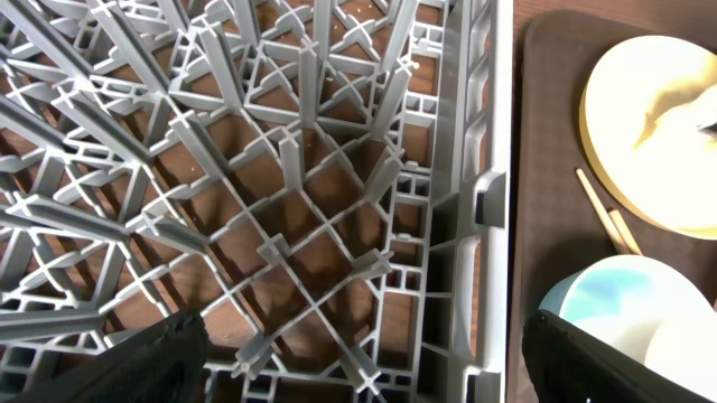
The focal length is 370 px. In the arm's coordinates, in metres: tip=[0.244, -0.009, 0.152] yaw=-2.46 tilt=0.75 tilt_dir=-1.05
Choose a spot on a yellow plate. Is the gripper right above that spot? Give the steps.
Yellow plate: at (651, 158)
Where the gripper would land: (325, 315)
Error right in the picture ~ 0.274 m
Error up in the picture ~ 0.132 m
Picture right, in the arm's axes = (cos(yaw), sin(yaw)) = (cos(-2.46), sin(-2.46)) = (-0.777, -0.630)
Picture up, in the arm's axes = (-sin(yaw), cos(yaw)) = (0.630, -0.777)
Move = error right * picture right + error up * picture up = 0.274 * (-0.777, -0.630) + 0.132 * (0.630, -0.777) = (-0.130, -0.275) m
Goal = tip + move = (0.244, -0.009) + (-0.130, -0.275) = (0.114, -0.284) m
Distance to move = sqrt((-0.130)**2 + (-0.275)**2) = 0.304 m
Lined up (within 0.02 m)? 0.304 >= 0.02, so no
